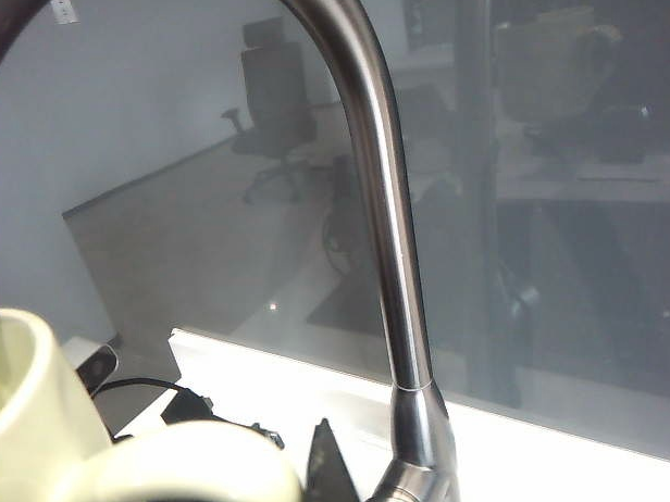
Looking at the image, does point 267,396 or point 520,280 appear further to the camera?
point 267,396

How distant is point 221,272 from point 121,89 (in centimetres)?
18.0

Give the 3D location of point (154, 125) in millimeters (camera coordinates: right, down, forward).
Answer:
(-153, -107, 424)

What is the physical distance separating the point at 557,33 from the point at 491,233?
0.118 m

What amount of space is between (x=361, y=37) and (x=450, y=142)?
0.367ft

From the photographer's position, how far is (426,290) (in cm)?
35.9

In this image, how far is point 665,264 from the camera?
267 mm

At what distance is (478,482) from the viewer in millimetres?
390

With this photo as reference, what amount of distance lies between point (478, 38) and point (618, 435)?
27.1 cm

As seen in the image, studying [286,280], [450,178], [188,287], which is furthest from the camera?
[188,287]

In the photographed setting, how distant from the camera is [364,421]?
447mm

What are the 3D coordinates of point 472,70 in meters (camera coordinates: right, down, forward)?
(0.075, -0.099, 0.271)

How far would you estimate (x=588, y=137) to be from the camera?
25.7 cm

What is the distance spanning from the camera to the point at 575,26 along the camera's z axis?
0.780ft

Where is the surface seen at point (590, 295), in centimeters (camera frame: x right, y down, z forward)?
(15.3, 2.6, 29.7)

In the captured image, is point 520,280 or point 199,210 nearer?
point 520,280

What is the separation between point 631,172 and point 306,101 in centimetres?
20.0

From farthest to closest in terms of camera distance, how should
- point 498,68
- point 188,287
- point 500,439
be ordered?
point 188,287 → point 500,439 → point 498,68

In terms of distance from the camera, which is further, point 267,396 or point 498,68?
point 267,396

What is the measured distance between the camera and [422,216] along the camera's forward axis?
33.0 cm

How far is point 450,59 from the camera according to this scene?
10.79 inches

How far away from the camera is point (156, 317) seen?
57.3cm

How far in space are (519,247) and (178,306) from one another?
14.53 inches
